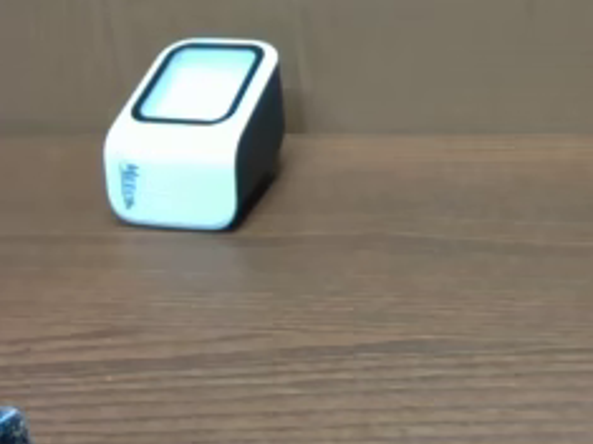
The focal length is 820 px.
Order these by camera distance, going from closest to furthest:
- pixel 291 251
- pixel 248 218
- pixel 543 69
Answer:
pixel 291 251 → pixel 248 218 → pixel 543 69

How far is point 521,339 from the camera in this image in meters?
0.402

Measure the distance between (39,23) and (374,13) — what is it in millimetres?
271

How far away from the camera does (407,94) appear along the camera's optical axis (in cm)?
63.1

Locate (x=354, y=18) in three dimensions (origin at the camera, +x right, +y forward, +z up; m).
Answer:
(0.045, 0.612, 0.154)

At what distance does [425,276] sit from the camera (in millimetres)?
461

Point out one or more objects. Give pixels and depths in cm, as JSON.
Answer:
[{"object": "scanner", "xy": [195, 137], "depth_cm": 51.8}]

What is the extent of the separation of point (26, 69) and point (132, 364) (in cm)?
36.6

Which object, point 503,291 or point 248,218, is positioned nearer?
point 503,291

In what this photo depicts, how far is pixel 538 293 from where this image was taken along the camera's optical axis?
432 mm

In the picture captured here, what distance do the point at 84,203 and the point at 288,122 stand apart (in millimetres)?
170

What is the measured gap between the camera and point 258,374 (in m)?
0.407

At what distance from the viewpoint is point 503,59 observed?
1.962 feet

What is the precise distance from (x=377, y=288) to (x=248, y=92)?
0.539 ft

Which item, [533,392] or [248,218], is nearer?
[533,392]

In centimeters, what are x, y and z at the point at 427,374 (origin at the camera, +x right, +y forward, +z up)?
(6.3, 38.9, -7.2)

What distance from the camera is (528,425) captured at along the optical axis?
0.350 metres

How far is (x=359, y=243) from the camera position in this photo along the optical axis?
0.504 meters
